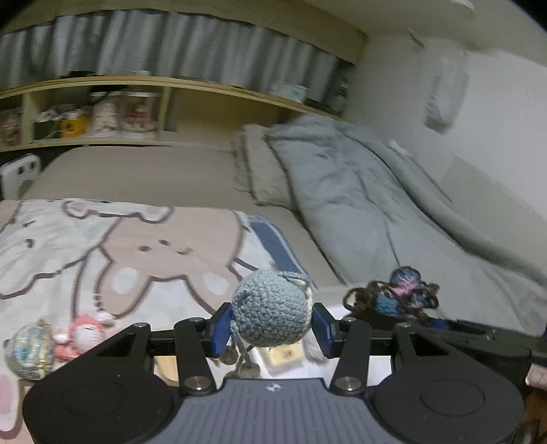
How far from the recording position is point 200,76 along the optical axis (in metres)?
1.091

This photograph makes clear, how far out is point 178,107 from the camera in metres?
1.123

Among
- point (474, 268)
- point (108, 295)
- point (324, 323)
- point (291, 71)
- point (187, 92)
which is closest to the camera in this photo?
point (324, 323)

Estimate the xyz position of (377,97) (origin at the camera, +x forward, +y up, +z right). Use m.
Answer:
(1.161, 0.857, 0.583)

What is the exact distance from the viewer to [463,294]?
0.422 metres

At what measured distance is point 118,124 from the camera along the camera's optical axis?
915 mm

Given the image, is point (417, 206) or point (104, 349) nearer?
point (104, 349)

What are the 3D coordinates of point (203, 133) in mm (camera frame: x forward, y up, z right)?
(1242, 628, -374)

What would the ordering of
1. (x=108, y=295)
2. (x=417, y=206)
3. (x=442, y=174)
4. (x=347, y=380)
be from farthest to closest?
(x=442, y=174) → (x=417, y=206) → (x=108, y=295) → (x=347, y=380)

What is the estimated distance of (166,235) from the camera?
0.533 m

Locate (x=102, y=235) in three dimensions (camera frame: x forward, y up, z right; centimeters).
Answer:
(46.3, 3.0, -36.8)

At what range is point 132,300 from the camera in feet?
1.223

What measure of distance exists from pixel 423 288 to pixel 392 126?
1219 millimetres

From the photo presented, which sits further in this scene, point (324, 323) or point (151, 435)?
point (324, 323)

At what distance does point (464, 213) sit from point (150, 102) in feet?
4.546

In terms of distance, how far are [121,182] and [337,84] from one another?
4.333 feet

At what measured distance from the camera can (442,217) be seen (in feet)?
2.241

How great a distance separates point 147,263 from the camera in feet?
1.478

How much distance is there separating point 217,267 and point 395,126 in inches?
45.33

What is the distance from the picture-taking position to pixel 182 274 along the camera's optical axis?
0.460m

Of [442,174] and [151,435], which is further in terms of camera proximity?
[442,174]

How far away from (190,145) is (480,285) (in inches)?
46.24

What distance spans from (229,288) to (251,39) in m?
1.321
